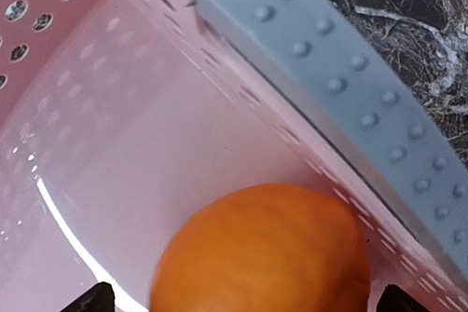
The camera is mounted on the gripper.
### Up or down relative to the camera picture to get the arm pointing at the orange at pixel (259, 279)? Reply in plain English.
Per the wrist feed, pointing the jaws at the orange at pixel (259, 279) needs a move up.

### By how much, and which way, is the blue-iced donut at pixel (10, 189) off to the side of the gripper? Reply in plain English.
This image doesn't seem to have a blue-iced donut in it.

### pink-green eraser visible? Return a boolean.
false

